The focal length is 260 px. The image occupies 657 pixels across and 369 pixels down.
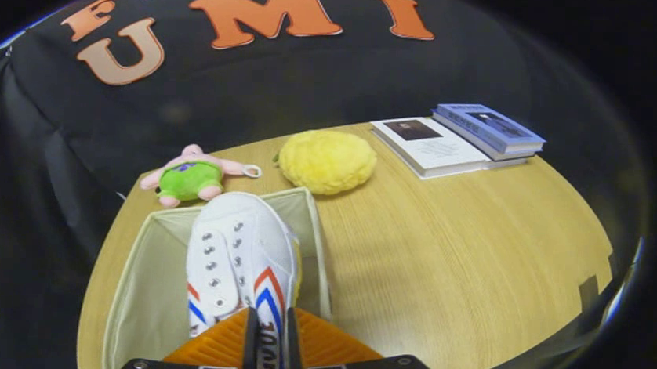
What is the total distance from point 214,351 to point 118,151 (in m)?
0.929

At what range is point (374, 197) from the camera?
43.9cm

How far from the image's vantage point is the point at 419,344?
0.745ft

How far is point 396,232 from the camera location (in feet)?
1.211

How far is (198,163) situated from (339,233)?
314mm

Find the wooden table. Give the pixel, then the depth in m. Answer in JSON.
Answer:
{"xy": [452, 268], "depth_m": 0.308}

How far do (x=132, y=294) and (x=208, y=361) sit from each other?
182mm

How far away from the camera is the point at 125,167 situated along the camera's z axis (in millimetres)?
720

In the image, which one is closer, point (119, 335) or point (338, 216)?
point (119, 335)

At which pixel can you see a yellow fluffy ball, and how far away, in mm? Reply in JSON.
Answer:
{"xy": [326, 160], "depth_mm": 405}

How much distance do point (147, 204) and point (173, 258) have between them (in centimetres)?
35.0

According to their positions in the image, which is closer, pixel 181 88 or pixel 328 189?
pixel 328 189

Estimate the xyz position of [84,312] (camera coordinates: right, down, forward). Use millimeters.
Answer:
(-429, 249, 243)

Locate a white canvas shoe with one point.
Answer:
(240, 258)

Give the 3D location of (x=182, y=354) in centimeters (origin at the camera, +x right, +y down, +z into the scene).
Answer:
(-5.4, 7.6, 6.7)

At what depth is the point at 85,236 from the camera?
622 mm

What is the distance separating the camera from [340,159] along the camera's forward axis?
1.334 ft

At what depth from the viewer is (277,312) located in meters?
0.128

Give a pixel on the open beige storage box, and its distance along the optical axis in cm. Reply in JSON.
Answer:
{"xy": [138, 283], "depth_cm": 18.5}

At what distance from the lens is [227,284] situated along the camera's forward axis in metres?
0.135

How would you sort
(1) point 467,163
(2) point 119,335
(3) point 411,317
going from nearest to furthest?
(2) point 119,335 < (3) point 411,317 < (1) point 467,163
